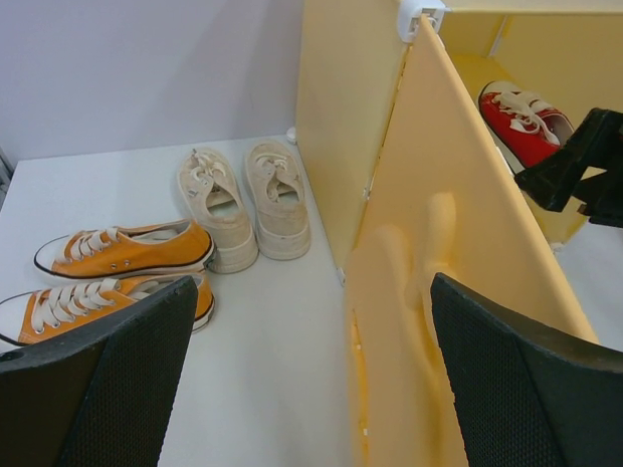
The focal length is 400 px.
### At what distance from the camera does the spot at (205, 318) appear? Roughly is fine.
about 48 centimetres

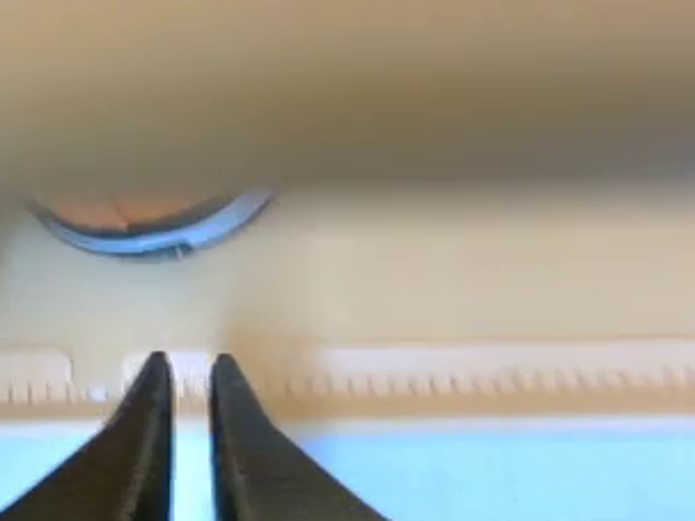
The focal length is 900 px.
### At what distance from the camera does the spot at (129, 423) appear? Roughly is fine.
about 13 centimetres

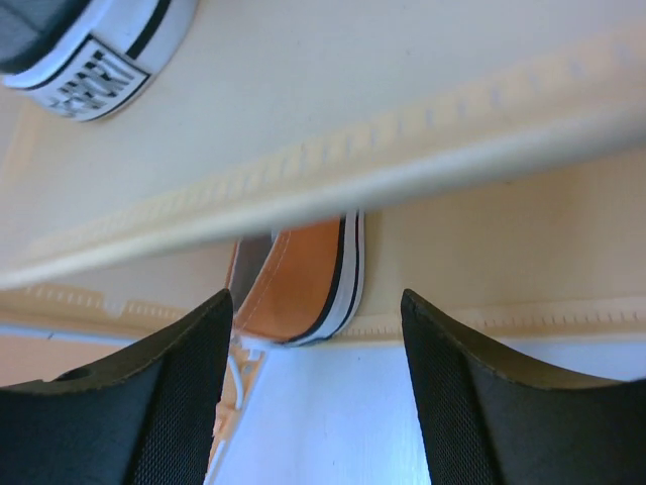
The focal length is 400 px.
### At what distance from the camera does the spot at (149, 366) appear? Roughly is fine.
about 8 centimetres

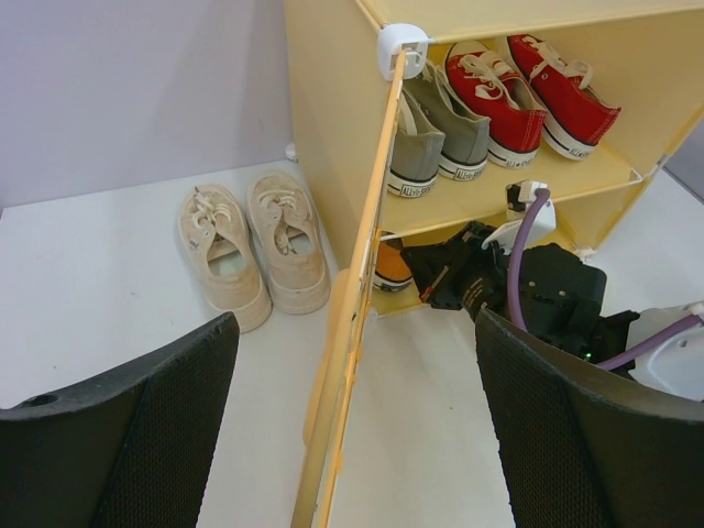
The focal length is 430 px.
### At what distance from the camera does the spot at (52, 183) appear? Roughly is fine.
about 66 centimetres

